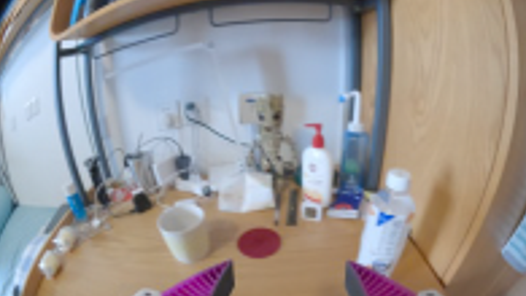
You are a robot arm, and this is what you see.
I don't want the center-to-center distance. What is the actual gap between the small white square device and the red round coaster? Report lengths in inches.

~3.1 in

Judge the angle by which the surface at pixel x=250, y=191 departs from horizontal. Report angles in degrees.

~62°

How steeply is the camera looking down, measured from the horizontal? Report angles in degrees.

~21°

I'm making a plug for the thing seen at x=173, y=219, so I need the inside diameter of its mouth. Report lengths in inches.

~3.3 in

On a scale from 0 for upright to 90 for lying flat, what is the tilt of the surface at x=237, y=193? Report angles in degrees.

~26°

